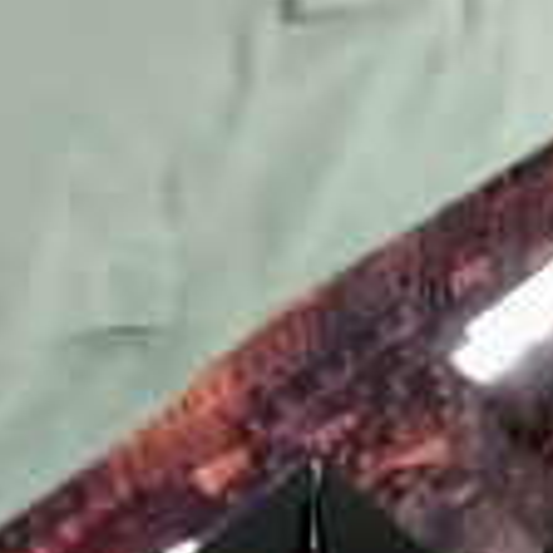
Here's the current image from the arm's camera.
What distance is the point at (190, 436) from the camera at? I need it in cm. 35.4 cm
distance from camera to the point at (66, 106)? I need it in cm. 30.2 cm
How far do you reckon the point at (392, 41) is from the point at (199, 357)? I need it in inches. 4.7 in
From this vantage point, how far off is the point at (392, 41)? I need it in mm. 383 mm
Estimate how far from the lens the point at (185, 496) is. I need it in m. 0.358 m
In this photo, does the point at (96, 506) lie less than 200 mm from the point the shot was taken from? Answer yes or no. No
